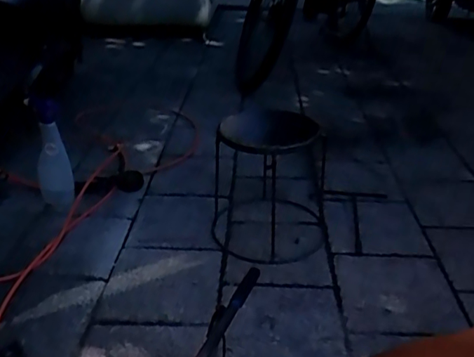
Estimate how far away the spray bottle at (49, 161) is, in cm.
128.1
